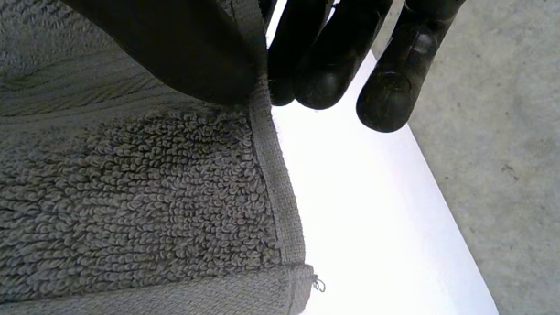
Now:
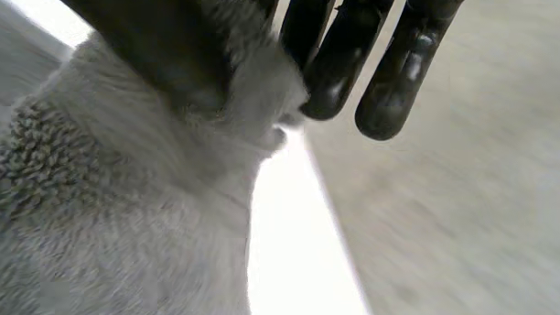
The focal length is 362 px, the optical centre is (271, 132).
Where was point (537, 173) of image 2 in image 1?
out of view
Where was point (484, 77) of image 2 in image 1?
out of view
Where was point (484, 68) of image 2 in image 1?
out of view
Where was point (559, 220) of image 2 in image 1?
out of view
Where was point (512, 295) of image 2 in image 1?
out of view
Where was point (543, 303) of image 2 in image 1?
out of view
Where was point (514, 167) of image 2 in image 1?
out of view
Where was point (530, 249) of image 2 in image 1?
out of view
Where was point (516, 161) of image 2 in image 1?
out of view
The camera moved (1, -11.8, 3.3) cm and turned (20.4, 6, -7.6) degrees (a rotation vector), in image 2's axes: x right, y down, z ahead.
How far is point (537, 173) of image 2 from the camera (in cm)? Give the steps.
In image 1: out of view, so can't triangulate
Depth by eye: about 50.2 cm
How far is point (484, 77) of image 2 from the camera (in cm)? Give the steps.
In image 1: out of view, so can't triangulate
Depth by eye: about 55.7 cm
